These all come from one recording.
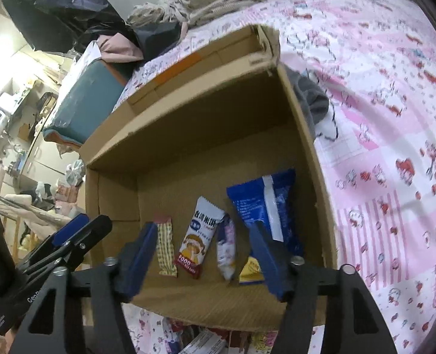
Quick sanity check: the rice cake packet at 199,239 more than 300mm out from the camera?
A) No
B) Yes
A
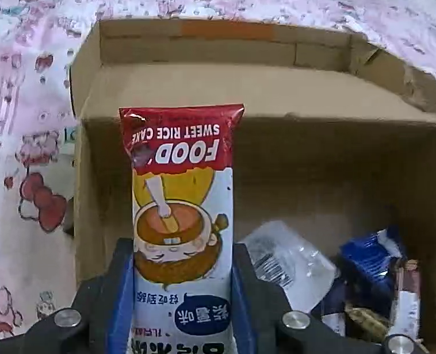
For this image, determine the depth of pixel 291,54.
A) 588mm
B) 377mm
B
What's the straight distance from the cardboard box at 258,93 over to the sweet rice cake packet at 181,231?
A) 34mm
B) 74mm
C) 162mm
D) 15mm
C
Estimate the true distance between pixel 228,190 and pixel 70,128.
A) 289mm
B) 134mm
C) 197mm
A
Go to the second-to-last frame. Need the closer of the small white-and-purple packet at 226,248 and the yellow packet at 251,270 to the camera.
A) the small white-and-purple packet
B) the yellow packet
B
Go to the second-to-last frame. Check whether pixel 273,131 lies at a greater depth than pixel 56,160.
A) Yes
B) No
B
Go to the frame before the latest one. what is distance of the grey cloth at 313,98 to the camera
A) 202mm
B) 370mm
A
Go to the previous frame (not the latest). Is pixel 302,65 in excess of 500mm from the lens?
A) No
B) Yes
A
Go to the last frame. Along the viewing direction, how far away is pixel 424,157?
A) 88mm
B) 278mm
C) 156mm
B
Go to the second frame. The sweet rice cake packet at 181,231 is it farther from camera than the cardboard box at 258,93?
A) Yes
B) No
B
